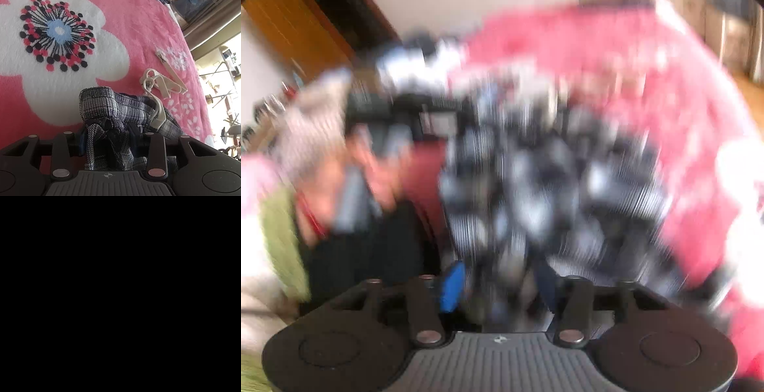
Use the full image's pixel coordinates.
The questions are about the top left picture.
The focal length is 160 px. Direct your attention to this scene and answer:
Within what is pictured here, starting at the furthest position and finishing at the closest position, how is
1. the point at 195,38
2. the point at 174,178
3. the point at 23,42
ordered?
the point at 195,38, the point at 23,42, the point at 174,178

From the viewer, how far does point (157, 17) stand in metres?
0.46

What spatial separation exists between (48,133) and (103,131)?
0.225 feet

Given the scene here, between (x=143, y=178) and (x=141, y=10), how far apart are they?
445 mm

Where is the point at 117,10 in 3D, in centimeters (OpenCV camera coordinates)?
(-0.5, -19.6, 32.8)

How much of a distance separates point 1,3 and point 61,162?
228mm

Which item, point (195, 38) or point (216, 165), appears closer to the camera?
point (216, 165)

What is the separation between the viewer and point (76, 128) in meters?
0.18

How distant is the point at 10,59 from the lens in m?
0.15

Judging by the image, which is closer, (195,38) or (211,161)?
(211,161)

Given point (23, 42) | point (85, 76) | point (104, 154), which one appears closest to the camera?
point (104, 154)

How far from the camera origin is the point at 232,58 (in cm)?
164.7

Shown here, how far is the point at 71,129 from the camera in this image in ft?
0.56

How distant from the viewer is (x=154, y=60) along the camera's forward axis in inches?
13.39

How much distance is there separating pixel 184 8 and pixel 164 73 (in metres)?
1.51

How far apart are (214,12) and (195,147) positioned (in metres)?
1.71

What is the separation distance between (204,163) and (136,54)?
0.860 feet

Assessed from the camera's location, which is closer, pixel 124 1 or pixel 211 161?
pixel 211 161

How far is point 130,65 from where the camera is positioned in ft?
0.91

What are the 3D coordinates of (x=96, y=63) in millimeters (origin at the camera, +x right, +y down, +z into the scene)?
(-35, -50, 232)

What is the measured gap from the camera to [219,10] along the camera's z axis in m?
1.21

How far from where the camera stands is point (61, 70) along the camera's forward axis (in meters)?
0.19

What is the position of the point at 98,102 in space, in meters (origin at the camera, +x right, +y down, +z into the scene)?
(-0.018, 0.004, 0.135)
